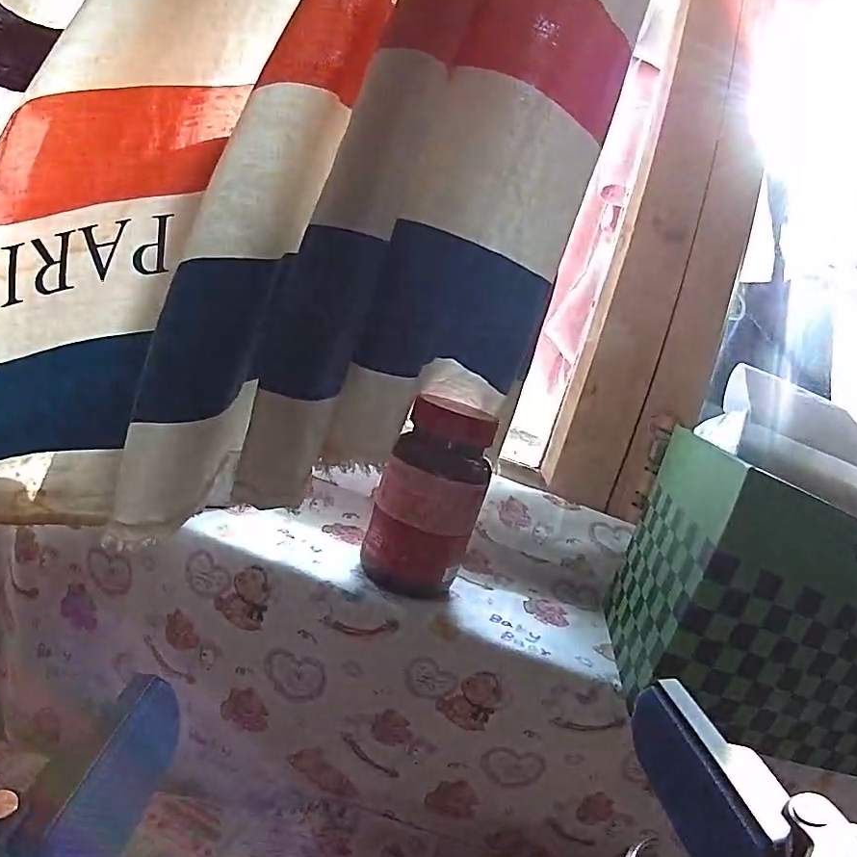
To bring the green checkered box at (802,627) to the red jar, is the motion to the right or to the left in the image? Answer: left
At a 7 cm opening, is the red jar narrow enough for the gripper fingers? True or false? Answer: true
